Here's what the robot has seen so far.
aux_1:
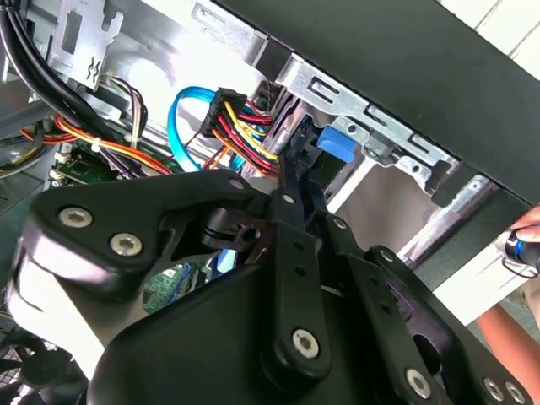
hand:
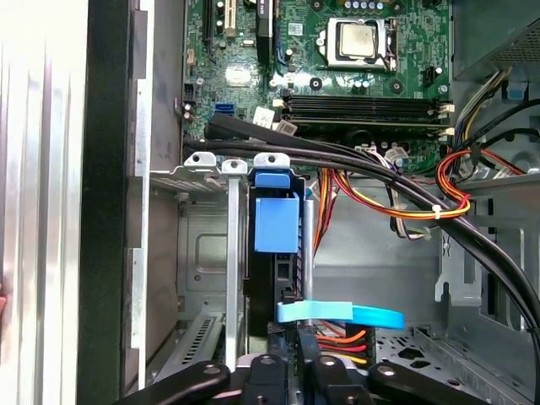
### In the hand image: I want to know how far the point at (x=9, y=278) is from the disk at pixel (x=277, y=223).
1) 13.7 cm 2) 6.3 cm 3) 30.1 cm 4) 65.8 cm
3

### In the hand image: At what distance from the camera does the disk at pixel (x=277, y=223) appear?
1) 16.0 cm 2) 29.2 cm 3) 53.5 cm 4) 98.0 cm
1

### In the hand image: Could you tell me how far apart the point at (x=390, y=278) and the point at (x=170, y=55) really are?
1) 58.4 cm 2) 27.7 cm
2

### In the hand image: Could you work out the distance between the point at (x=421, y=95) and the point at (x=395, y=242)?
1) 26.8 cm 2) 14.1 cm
2

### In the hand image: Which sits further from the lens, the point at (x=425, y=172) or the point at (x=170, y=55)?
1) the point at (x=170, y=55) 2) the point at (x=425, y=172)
2

